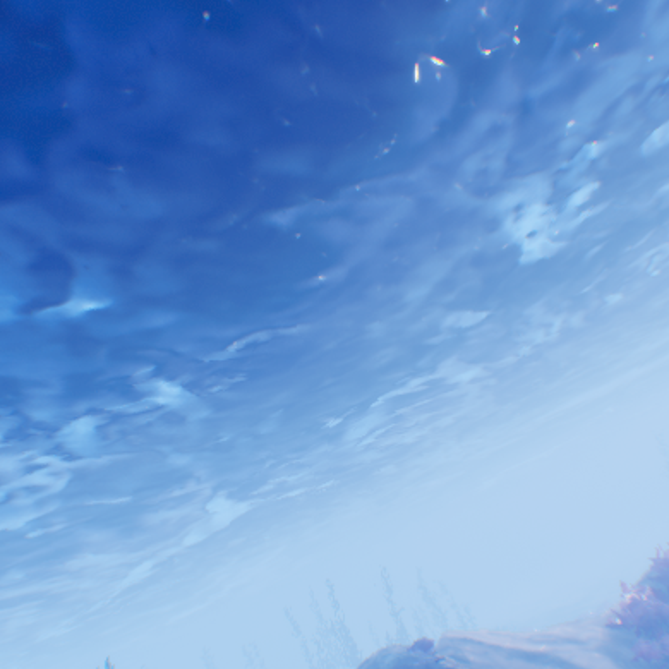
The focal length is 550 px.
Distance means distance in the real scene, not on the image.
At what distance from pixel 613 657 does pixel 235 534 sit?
24.7 meters

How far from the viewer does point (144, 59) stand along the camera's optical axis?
7154 millimetres

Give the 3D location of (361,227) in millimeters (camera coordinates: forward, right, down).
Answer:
(11753, 536, -2103)

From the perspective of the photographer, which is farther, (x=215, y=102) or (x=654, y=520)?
(x=654, y=520)

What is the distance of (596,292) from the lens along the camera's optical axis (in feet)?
70.1

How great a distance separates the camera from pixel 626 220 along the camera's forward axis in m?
17.0

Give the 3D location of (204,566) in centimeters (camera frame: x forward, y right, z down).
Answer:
(3765, -943, 1696)

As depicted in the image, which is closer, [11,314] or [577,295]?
[11,314]

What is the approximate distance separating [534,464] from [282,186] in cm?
6752

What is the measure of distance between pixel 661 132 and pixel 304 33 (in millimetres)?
9879

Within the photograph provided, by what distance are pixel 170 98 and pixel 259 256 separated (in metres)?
3.84

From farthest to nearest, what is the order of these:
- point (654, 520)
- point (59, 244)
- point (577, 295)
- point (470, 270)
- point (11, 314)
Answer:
point (654, 520) > point (577, 295) > point (470, 270) > point (11, 314) > point (59, 244)

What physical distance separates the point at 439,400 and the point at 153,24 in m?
20.8

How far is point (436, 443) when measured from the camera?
109 ft

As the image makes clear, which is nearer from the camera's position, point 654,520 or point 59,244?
point 59,244

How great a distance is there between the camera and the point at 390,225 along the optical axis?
12141 mm

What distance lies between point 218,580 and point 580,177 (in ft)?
146

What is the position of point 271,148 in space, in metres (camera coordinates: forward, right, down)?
(9.09, -0.99, -2.82)

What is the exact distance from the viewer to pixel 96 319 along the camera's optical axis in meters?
10.6

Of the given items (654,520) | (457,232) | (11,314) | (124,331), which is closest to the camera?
(11,314)

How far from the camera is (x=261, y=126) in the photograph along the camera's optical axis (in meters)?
8.67

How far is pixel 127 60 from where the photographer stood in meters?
7.08

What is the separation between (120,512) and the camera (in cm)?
2036
